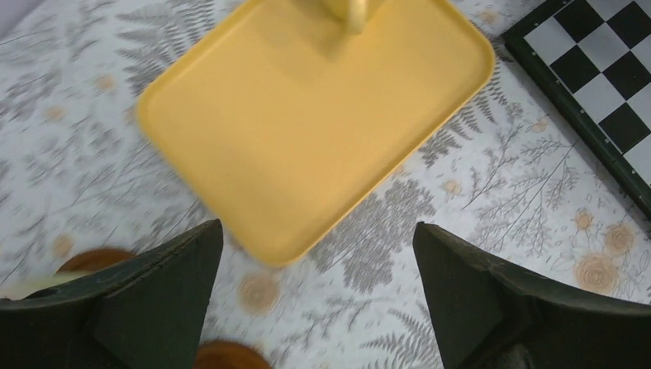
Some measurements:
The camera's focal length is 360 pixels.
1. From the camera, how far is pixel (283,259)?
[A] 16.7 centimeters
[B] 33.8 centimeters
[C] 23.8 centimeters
B
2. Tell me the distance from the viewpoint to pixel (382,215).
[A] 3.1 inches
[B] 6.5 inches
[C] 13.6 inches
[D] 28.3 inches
C
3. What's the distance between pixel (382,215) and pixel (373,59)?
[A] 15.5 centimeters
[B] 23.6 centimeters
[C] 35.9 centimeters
A
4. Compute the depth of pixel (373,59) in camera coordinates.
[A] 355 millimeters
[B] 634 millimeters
A
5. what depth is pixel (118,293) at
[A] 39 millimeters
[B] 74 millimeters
B
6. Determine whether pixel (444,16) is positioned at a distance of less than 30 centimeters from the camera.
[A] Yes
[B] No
B
